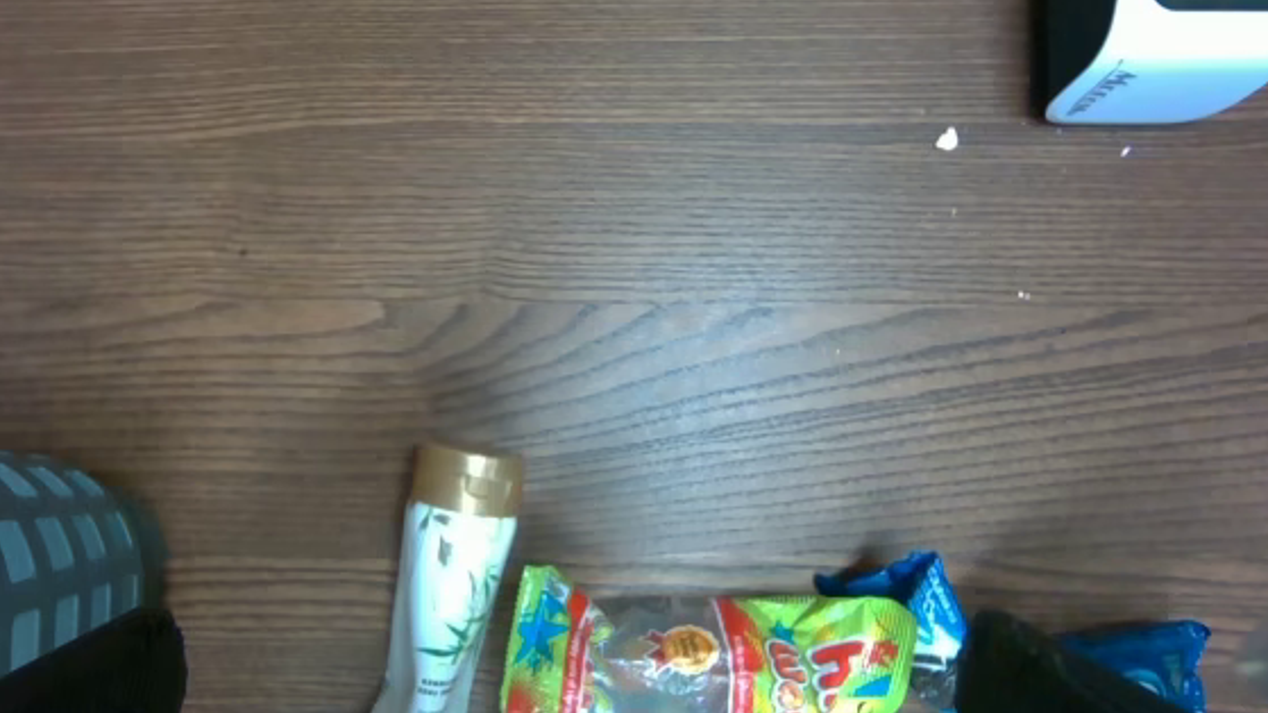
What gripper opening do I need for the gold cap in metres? 0.026
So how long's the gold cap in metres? 0.046
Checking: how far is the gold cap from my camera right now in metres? 0.302
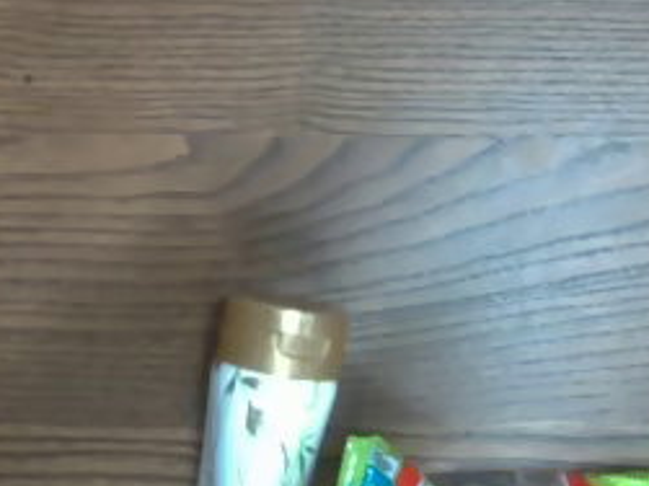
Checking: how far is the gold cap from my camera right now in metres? 0.303
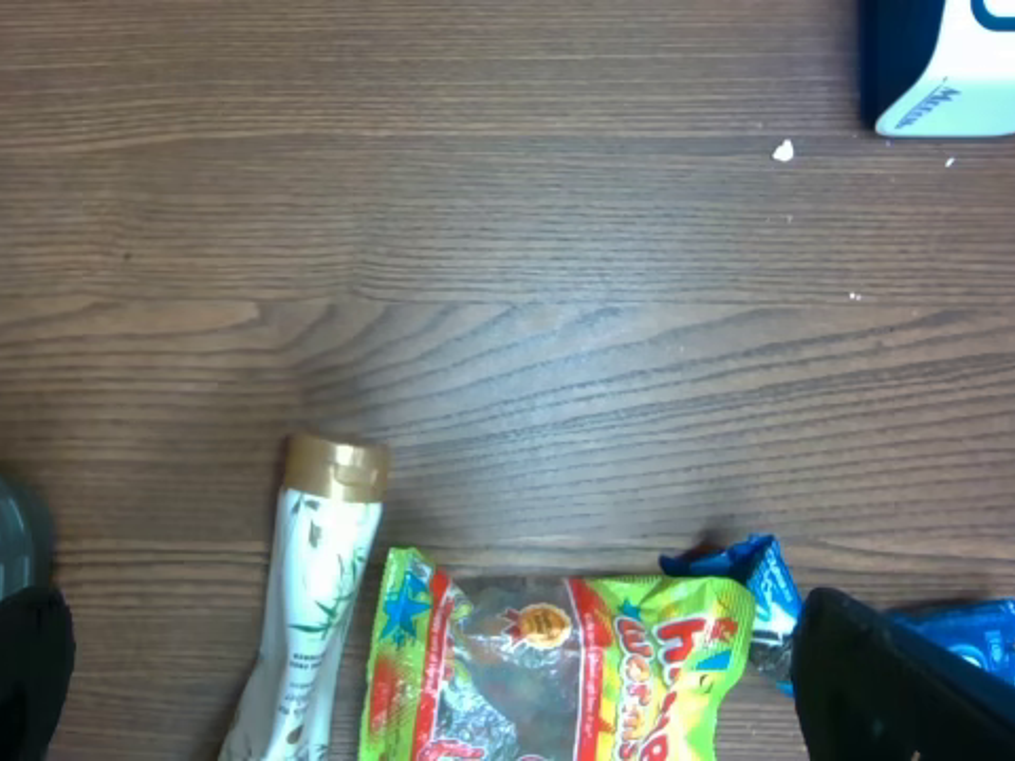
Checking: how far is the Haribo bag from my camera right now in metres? 0.306
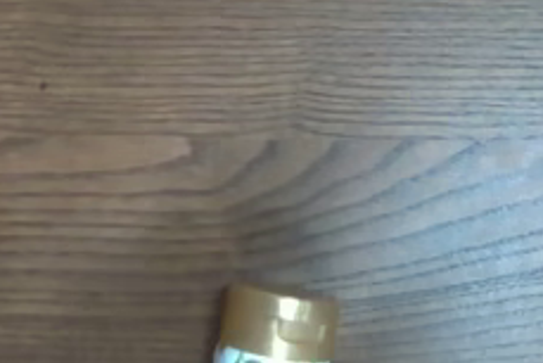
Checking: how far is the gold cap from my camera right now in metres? 0.303
